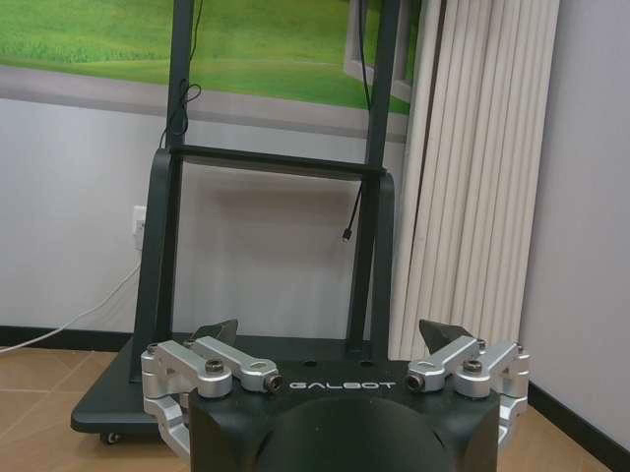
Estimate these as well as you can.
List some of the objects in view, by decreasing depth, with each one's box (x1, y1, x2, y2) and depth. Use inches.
1. white power plug: [132, 206, 147, 251], 42.6 in
2. beige curtain: [390, 0, 559, 359], 40.3 in
3. black cable: [158, 0, 204, 148], 37.1 in
4. black rolling TV stand: [71, 0, 399, 437], 28.2 in

